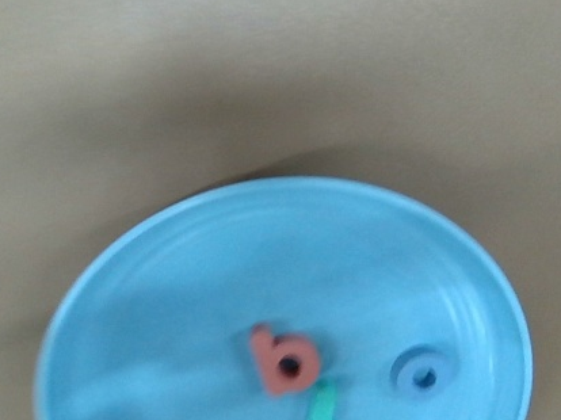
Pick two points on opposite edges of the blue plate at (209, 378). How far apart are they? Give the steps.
Real span ~ 19.4 cm
Edge pixels: (37, 378), (530, 378)
Span in pixels = 530 - 37 = 493 px
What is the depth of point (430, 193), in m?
0.207
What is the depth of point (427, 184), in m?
0.205
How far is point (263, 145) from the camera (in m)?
0.196
